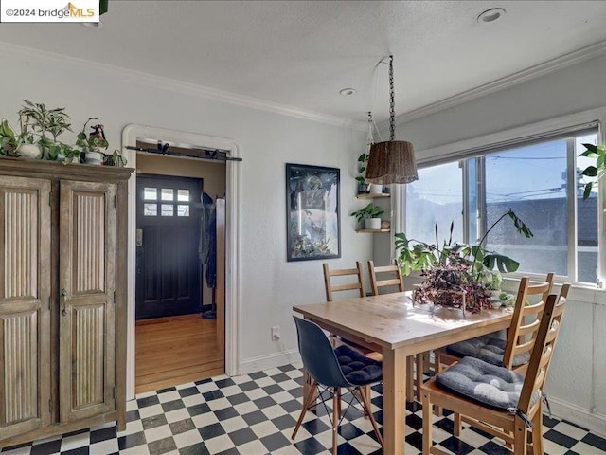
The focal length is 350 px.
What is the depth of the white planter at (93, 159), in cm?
215.4
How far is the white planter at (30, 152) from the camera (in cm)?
196.1
